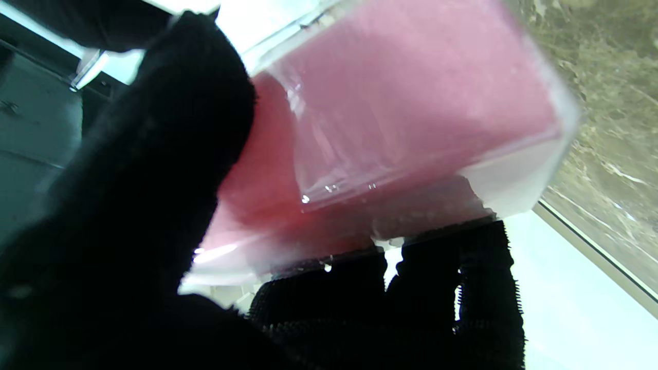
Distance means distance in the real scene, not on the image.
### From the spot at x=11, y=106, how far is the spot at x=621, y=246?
approx. 263.4 centimeters

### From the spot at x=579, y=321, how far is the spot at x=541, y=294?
approx. 5.4 centimeters

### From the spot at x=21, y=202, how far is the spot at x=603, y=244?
approx. 251.7 centimeters

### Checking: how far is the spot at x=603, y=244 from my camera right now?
approx. 33.7 centimeters

